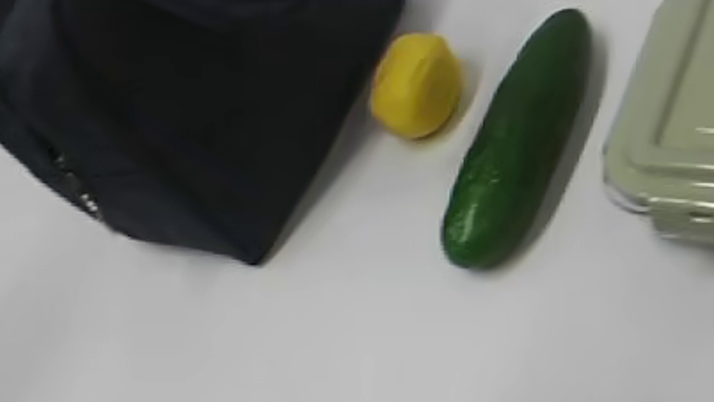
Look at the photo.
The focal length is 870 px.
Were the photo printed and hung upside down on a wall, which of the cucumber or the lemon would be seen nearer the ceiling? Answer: The cucumber
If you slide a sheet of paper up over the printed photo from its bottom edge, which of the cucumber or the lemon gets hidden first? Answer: The cucumber
